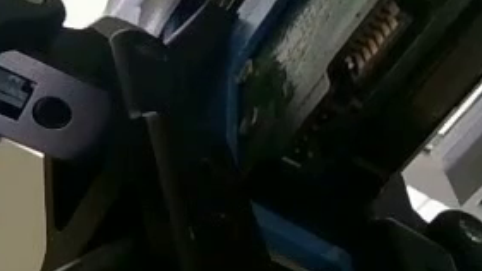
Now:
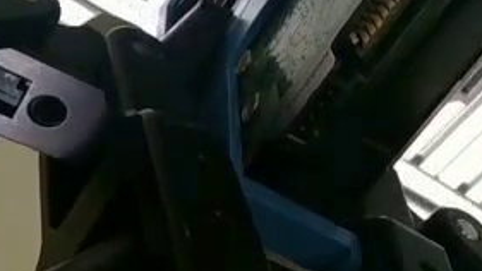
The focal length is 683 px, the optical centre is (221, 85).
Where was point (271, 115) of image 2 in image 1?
moved
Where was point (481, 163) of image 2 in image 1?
out of view
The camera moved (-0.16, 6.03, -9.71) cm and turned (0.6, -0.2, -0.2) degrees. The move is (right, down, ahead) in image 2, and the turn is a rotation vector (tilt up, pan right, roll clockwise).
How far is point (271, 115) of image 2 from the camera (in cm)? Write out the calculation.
Match in image 1: it moved, so can't triangulate
Depth ≈ 11.8 cm
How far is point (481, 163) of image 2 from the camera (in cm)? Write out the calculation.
Match in image 1: out of view, so can't triangulate
Depth ≈ 42.0 cm
